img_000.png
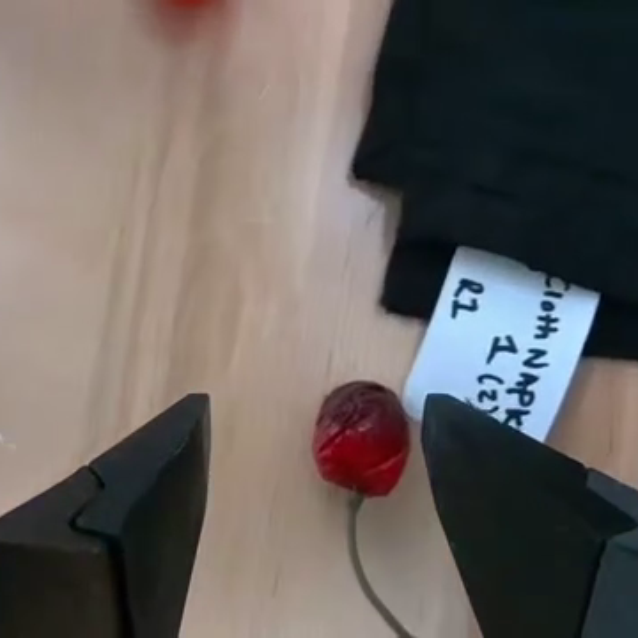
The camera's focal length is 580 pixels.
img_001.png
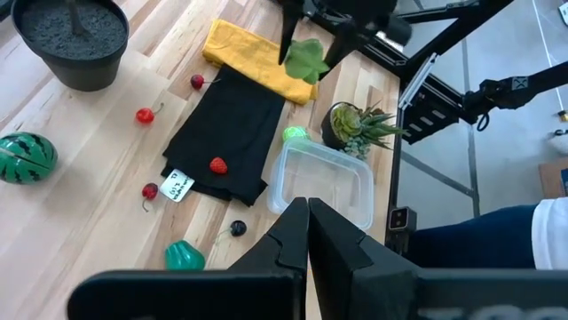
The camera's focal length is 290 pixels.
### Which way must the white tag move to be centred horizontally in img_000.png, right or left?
Left

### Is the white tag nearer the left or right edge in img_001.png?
Left

